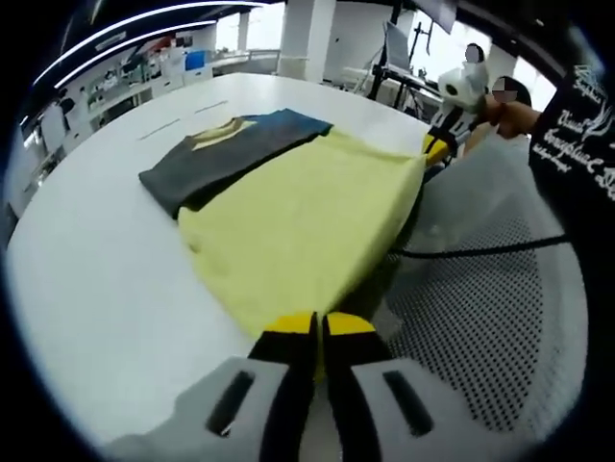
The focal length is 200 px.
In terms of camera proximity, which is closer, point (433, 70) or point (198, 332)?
point (198, 332)

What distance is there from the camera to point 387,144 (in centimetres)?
38.9

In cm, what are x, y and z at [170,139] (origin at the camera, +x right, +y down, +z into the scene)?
(-32.3, -19.3, 33.1)

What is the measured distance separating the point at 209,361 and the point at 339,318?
0.12 meters

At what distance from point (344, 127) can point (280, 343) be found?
0.44 m

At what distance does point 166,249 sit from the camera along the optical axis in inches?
6.92

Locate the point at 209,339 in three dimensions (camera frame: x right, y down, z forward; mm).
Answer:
(-88, 93, 132)

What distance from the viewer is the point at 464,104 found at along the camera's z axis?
214 mm

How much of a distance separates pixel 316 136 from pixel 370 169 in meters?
0.13

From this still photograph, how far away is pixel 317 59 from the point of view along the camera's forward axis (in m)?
3.42

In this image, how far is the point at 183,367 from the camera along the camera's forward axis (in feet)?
0.36

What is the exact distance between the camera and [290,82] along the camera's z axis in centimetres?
73.1

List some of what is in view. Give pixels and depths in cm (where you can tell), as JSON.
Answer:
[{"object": "white table", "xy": [105, 289]}, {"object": "yellow garment", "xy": [307, 226], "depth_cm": 18.8}, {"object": "dark grey folded garment", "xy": [207, 164], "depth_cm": 26.5}, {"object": "black cable", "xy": [462, 252]}]

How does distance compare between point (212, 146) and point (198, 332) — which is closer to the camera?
point (198, 332)

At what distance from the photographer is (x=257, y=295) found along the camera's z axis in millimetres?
138

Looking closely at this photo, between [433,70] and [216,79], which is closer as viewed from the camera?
[216,79]

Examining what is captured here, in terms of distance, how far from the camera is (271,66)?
2.07 meters

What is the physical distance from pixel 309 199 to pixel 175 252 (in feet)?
0.53
